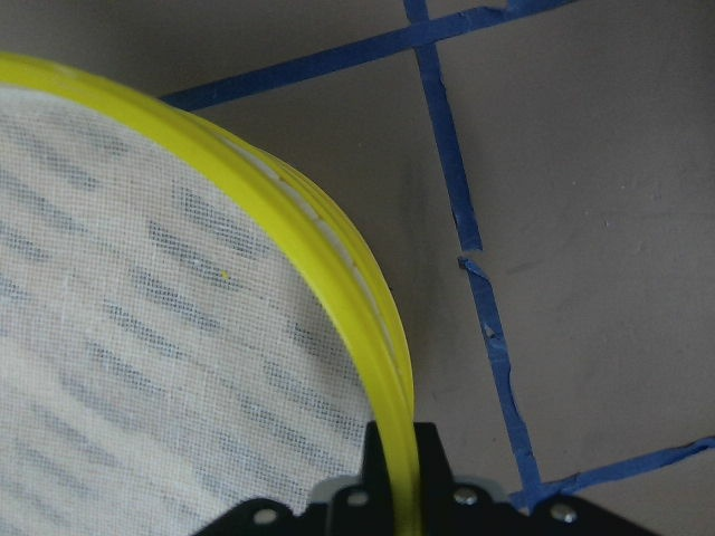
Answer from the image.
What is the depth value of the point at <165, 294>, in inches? 6.4 inches
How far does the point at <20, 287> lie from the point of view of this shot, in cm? 16.3 centimetres
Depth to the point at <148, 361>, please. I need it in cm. 16.7 centimetres
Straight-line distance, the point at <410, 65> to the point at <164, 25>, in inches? 4.4 inches
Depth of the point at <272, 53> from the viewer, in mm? 237 millimetres
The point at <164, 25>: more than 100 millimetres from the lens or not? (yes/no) yes
